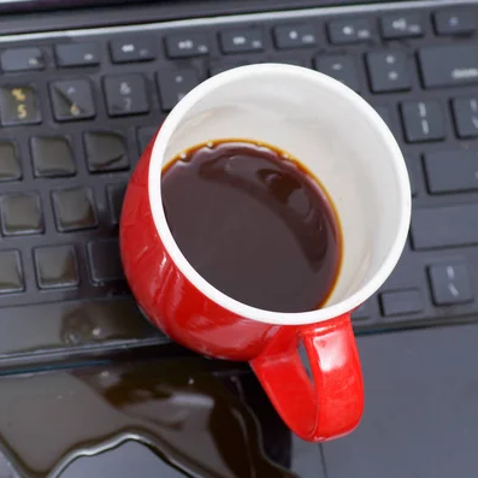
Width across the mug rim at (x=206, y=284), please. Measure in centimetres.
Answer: 8.1 centimeters.
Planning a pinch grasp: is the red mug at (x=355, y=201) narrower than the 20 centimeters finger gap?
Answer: Yes.
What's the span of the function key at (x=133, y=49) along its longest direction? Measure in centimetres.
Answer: 1.6 centimeters.
